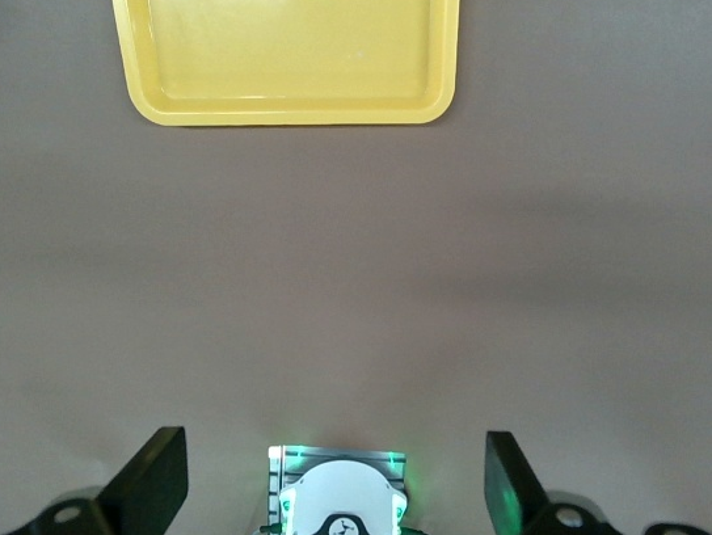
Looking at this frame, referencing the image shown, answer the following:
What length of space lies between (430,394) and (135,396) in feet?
1.328

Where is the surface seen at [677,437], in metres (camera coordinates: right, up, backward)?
(0.468, -0.248, -0.722)

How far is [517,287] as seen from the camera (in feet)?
2.070

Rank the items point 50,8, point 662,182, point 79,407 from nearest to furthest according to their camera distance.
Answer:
point 50,8 → point 662,182 → point 79,407

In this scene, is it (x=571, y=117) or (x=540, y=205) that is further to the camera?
(x=540, y=205)

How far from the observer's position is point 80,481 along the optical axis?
0.774 meters

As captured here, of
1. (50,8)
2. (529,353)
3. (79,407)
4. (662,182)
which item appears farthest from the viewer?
(79,407)

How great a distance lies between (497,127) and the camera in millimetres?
554

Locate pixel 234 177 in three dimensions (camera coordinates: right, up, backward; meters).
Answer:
(-0.139, 0.103, -0.583)

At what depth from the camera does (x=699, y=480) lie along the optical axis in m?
0.755

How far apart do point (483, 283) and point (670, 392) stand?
12.85 inches

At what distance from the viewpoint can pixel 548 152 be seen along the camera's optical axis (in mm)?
563

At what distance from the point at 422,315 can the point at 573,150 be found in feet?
0.875

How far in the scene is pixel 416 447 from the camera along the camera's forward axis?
736 millimetres

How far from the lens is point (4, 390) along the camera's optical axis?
2.320ft

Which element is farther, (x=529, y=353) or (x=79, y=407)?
(x=79, y=407)

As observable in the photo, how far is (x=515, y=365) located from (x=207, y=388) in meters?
0.418

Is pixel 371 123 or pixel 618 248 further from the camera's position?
pixel 618 248

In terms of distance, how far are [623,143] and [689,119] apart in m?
0.075

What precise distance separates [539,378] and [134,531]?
647mm

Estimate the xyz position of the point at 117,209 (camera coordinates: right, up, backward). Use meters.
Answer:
(-0.279, 0.069, -0.601)

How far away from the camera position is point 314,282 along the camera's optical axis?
24.91 inches

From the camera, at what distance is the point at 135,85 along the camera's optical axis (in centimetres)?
52.0
